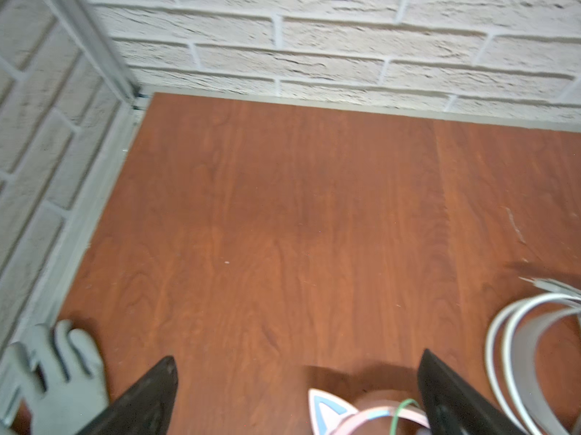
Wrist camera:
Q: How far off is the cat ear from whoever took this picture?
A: approx. 0.246 m
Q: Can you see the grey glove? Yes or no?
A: yes
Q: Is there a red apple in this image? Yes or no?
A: no
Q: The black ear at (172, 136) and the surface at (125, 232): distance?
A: There isn't a black ear in this view.
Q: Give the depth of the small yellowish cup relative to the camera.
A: I can't find the small yellowish cup in this picture.
